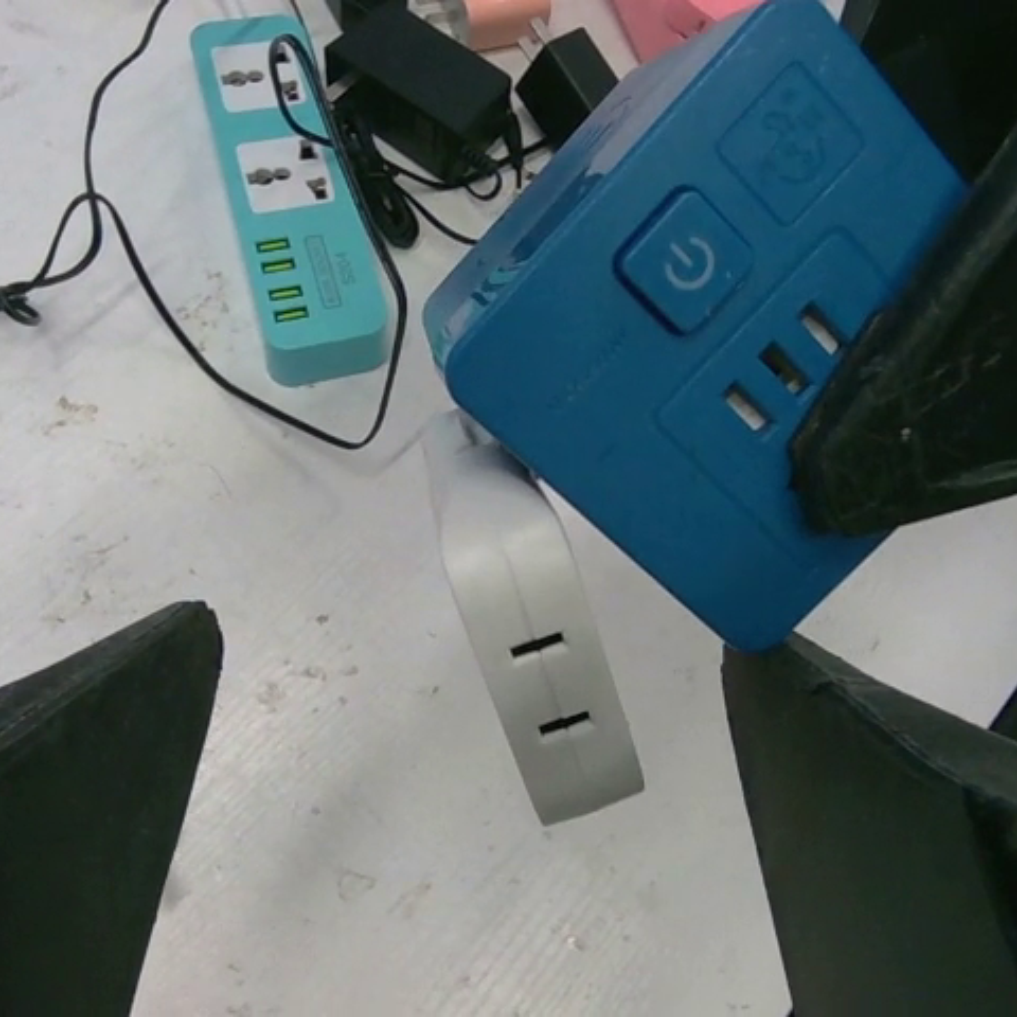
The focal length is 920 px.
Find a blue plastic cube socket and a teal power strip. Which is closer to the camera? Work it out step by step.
Blue plastic cube socket: at (645, 318), depth ≈ 10.5 cm
Teal power strip: at (308, 253), depth ≈ 35.9 cm
Comparison: 10.5 < 35.9
Closer: blue plastic cube socket
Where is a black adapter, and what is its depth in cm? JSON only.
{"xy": [426, 96], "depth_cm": 38.5}
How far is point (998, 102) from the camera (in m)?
0.160
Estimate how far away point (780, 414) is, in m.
0.111
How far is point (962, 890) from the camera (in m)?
0.071
